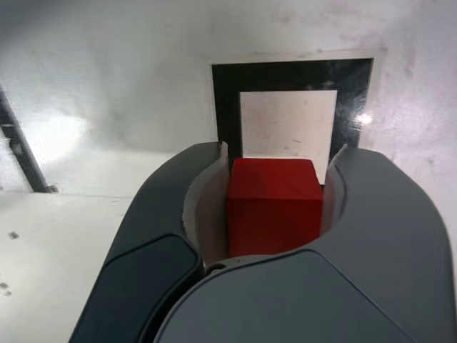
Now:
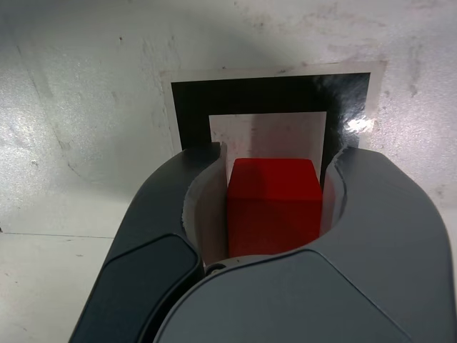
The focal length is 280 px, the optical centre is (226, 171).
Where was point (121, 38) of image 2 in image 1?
[170, 28]
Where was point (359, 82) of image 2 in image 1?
[364, 66]
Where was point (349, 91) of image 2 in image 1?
[356, 73]
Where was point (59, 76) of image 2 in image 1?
[120, 58]
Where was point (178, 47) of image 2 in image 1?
[219, 35]
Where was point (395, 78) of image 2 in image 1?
[394, 63]
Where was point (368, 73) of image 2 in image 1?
[372, 59]
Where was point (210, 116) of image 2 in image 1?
[241, 93]
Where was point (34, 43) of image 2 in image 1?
[102, 31]
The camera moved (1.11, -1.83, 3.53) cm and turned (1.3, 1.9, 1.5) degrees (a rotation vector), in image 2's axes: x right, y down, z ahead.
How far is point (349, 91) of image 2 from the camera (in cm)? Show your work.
Match in image 1: (356, 73)
Lens distortion: small
With the camera's turn undone = (356, 73) rotated by (-1.3, -1.9, -1.5) degrees = (341, 78)
Disparity in y = 78 - 91 = -13 px
Pixels from centre = 78 - 171 = -93 px
Depth = (focal length * move down - pixels from centre * move ahead) / disparity = (280 * (-1.83) - (-93) * 3.53) / (-13) = (-512.4 - (-328.29)) / (-13) = -184.11 / (-13) = 14.2 cm
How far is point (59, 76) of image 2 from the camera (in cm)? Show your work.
Match in image 1: (120, 58)
Lens distortion: small
With the camera's turn undone = (120, 58) rotated by (-1.3, -1.9, -1.5) degrees = (107, 67)
Disparity in x = 107 - 59 = 48 px
Pixels from centre = 107 - 226 = -119 px
Depth = (focal length * move right - pixels from centre * move ahead) / disparity = (280 * 1.11 - (-119) * 3.53) / 48 = (310.8 - (-420.07)) / 48 = 730.87 / 48 = 15.2 cm
